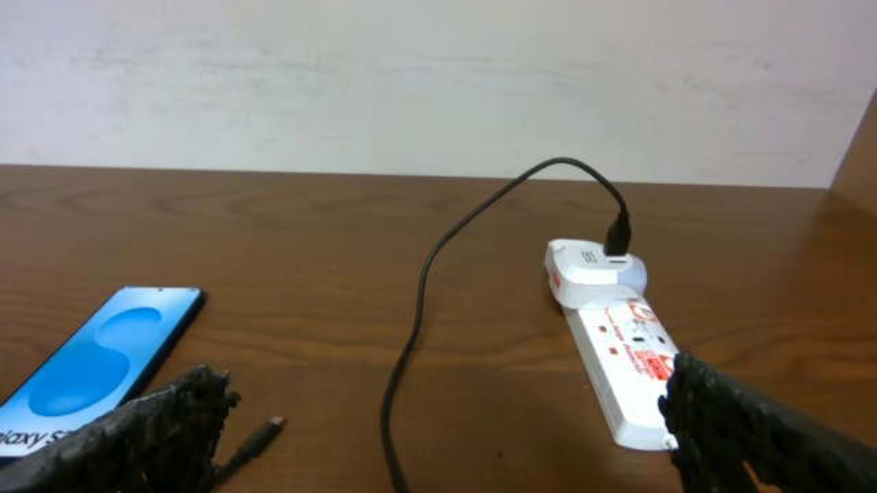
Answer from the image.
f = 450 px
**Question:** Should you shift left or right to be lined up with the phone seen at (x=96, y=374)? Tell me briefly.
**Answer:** To reach the phone seen at (x=96, y=374), the hand has to go left.

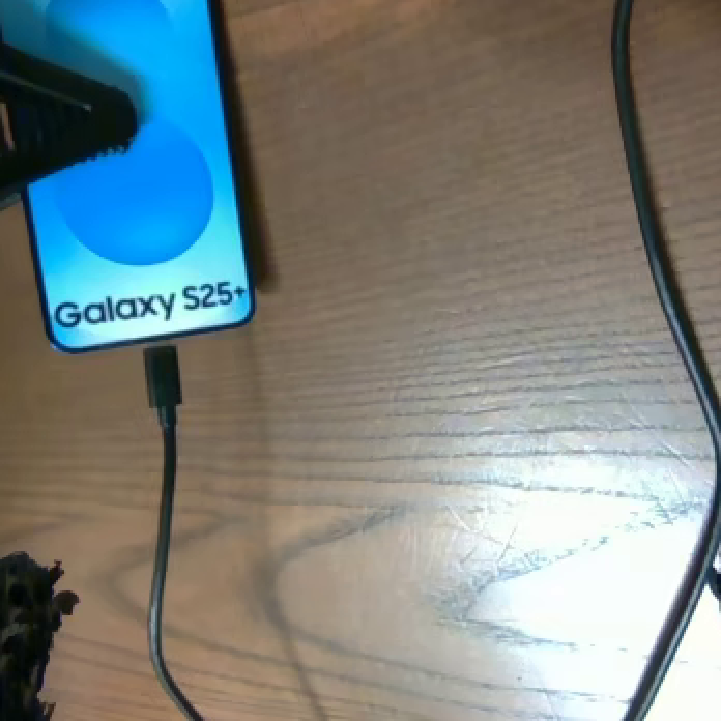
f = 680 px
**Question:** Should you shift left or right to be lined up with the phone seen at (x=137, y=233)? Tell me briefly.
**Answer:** To reach the phone seen at (x=137, y=233), the hand has to go left.

